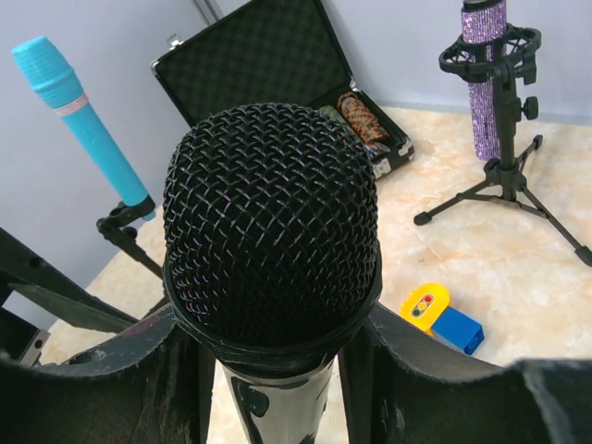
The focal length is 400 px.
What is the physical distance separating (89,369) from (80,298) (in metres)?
0.209

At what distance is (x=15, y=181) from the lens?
0.675 m

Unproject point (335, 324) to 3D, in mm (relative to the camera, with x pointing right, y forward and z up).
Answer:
(8, 82, -21)

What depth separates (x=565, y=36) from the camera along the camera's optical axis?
492 mm

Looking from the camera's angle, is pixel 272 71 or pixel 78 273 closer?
pixel 272 71

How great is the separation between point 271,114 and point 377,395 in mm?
62

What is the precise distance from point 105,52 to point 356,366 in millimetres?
799

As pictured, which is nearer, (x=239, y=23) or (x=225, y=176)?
(x=225, y=176)

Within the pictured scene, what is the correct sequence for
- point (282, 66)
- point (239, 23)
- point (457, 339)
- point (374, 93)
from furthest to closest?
point (374, 93)
point (282, 66)
point (239, 23)
point (457, 339)

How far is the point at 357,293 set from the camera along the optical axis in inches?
3.26

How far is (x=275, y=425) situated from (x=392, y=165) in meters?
0.514

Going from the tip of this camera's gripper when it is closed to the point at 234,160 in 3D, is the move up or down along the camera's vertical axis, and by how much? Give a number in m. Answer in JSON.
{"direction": "up", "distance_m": 0.033}

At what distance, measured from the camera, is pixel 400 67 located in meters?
0.674

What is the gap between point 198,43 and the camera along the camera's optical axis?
2.153 feet

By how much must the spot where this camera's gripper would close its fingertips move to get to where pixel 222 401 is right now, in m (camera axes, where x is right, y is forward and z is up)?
(-0.085, 0.344, -0.202)

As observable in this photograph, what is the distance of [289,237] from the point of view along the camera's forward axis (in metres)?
0.072

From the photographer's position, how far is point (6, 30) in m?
0.614

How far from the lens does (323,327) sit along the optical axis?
8.1 cm

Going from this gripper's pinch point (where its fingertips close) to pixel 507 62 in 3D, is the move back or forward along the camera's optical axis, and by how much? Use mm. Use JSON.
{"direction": "forward", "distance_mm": 208}

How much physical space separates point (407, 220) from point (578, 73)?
286 mm

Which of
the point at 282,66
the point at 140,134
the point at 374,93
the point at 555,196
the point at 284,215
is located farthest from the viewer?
the point at 140,134

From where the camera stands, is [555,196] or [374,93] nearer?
[555,196]

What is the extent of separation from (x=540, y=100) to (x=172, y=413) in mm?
652

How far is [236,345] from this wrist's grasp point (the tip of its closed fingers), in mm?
68

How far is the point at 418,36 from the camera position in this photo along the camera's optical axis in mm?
611

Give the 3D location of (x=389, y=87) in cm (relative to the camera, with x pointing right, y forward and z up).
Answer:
(16.8, 72.0, 24.1)

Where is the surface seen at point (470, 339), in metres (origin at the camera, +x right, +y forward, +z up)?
(0.169, 0.388, -0.114)
